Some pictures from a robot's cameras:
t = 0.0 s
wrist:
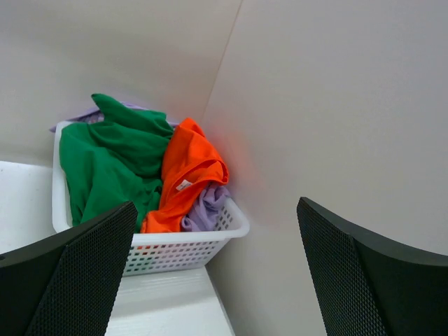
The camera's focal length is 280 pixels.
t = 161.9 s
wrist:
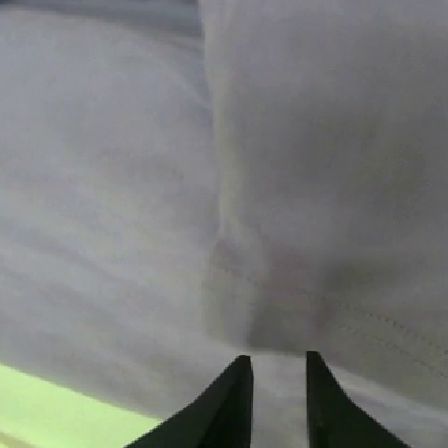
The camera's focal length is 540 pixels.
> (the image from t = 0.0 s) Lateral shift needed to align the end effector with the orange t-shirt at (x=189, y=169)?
I'd say 5.3 centimeters to the left.
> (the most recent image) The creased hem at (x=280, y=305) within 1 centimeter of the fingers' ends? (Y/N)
N
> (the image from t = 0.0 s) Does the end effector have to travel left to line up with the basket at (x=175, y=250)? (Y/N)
Y
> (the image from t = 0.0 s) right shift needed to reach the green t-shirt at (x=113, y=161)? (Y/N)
N
